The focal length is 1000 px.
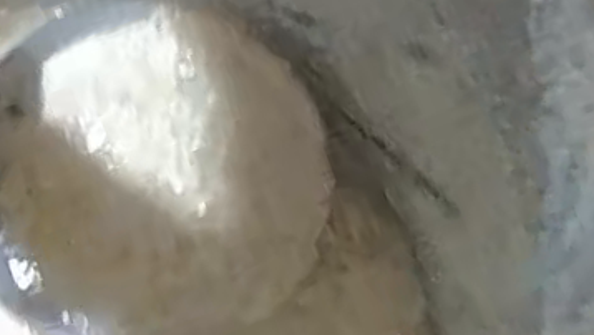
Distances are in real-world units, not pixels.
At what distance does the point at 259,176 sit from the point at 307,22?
0.463 feet

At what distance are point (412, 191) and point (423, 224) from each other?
0.03m

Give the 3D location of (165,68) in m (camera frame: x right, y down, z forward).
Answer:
(-0.116, -0.087, 0.878)

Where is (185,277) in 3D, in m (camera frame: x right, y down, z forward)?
(-0.094, 0.092, 0.844)

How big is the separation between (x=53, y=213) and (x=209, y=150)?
0.464ft

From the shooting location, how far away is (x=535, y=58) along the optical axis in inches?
22.01

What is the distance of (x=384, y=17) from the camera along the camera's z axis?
757mm

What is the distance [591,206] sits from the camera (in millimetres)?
482

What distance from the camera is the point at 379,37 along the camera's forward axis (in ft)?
2.57

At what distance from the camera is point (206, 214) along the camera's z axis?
33.61 inches

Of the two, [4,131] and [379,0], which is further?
[4,131]

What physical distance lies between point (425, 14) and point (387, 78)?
0.12 meters

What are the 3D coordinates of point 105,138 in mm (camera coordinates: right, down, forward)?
(-166, -25, 864)

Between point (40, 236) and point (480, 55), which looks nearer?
point (480, 55)

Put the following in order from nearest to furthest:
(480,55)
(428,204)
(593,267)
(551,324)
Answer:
(593,267)
(551,324)
(480,55)
(428,204)

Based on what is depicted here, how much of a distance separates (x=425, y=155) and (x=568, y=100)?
29.5 centimetres

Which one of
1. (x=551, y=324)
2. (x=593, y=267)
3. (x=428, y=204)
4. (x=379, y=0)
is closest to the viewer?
(x=593, y=267)

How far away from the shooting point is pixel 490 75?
63.6 cm

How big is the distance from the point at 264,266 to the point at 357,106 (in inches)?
6.84

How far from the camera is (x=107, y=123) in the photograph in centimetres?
86.7

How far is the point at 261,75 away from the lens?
88.2 cm

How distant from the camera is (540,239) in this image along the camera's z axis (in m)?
0.57
